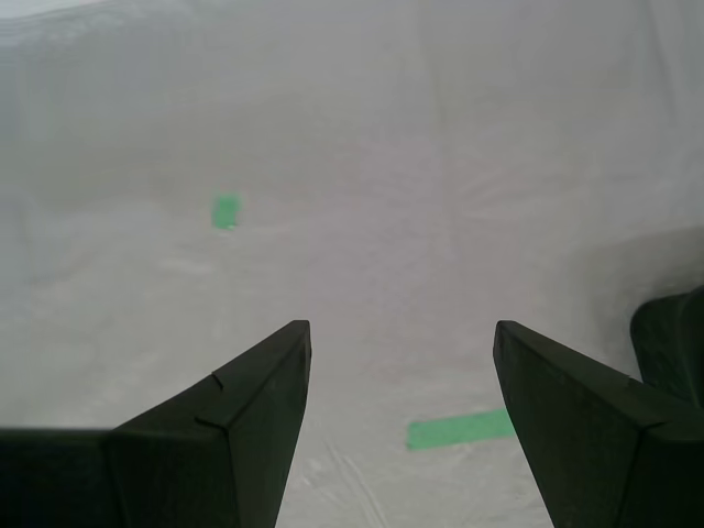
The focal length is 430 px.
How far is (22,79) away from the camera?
35.5 cm

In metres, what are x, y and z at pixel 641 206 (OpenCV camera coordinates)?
(0.206, -0.045, 0.316)

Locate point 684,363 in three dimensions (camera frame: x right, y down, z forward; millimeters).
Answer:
(187, 56, 249)

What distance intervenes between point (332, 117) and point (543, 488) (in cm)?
30.5

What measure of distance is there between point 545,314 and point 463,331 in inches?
2.36

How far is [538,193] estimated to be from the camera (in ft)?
1.053

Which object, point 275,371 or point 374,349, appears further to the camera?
point 374,349

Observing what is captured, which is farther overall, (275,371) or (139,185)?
(139,185)

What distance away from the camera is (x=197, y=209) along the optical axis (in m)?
0.334

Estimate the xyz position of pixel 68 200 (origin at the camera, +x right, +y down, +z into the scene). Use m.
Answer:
(-0.234, -0.053, 0.342)

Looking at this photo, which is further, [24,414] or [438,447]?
[24,414]

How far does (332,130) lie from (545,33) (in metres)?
0.182

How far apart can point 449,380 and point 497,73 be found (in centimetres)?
23.6

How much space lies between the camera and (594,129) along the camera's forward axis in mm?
324

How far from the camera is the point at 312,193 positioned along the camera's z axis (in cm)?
33.0

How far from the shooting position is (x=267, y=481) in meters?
0.075

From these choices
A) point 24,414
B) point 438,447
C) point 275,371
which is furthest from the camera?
point 24,414

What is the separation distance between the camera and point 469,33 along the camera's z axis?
1.110 feet

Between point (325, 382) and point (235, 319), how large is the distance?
8.1cm

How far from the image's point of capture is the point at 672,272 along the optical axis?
0.309 m

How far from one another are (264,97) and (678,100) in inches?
12.44

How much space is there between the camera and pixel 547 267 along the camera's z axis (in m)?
0.314

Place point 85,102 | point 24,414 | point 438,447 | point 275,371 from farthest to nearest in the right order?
point 85,102 > point 24,414 > point 438,447 > point 275,371
